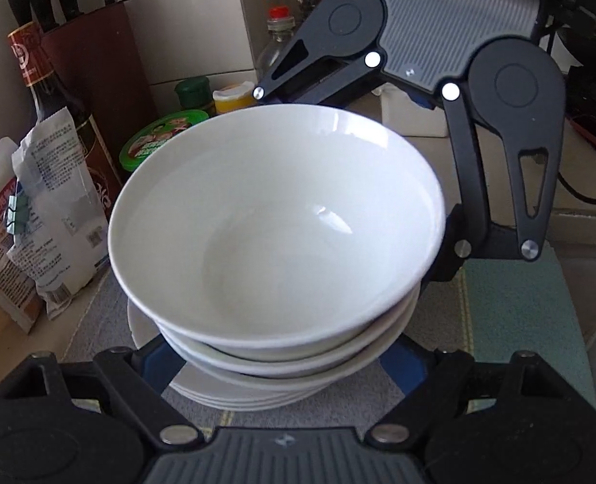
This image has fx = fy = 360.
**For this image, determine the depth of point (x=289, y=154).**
15.1 centimetres.

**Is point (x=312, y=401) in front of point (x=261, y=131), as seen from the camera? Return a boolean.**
False

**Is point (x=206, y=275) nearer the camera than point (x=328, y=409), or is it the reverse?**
Point (x=206, y=275).

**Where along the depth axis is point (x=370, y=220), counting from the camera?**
14.1 centimetres.

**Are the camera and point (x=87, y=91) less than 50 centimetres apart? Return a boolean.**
True

